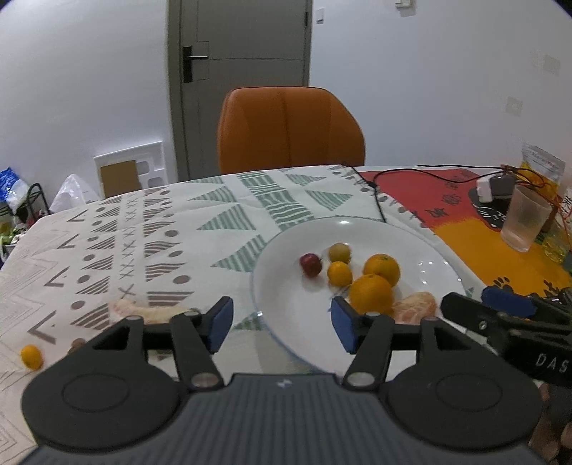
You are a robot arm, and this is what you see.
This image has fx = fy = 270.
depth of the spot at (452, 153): 77.4 cm.
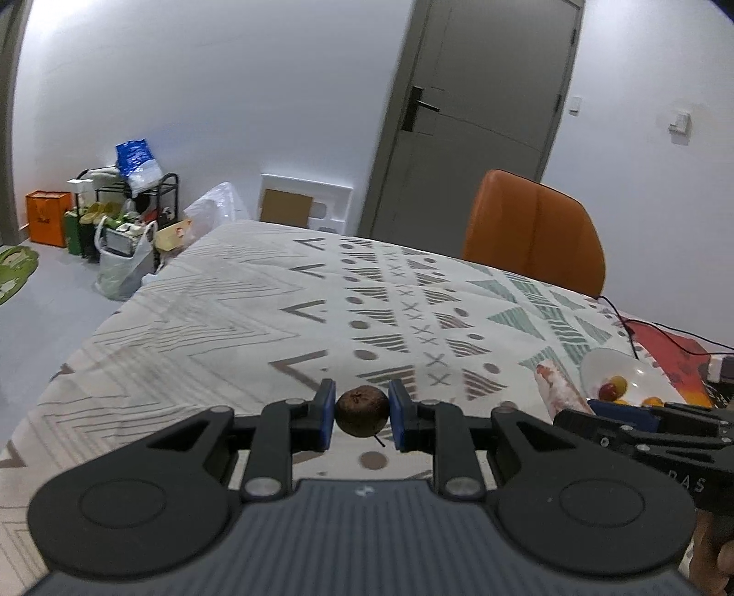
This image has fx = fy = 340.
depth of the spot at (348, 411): 12.4 cm.
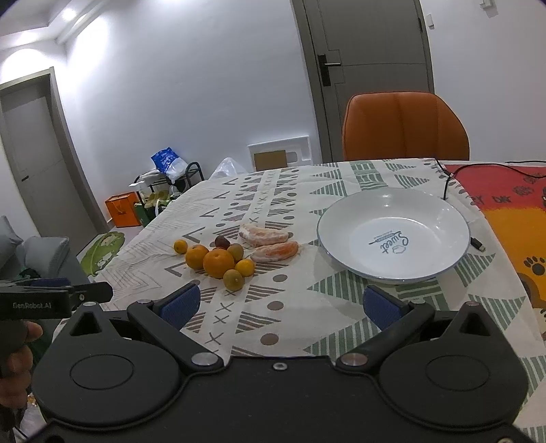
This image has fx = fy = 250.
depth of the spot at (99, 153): 211.3 cm.
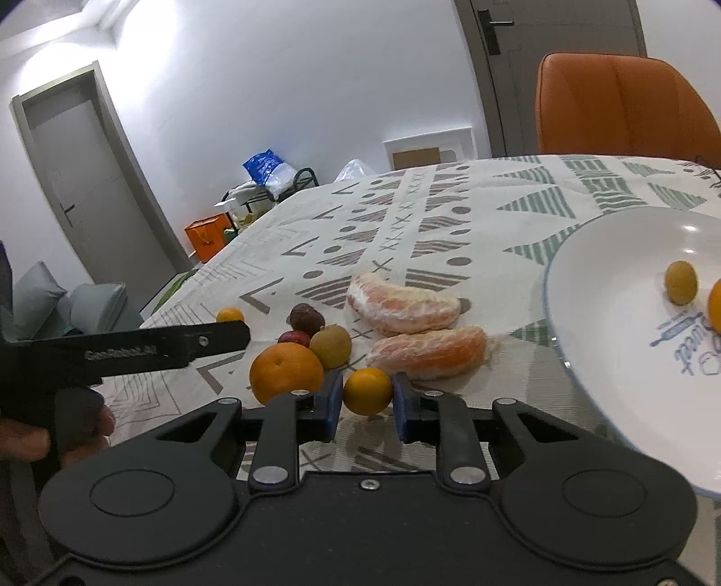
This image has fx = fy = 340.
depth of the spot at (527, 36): 102.6 cm.
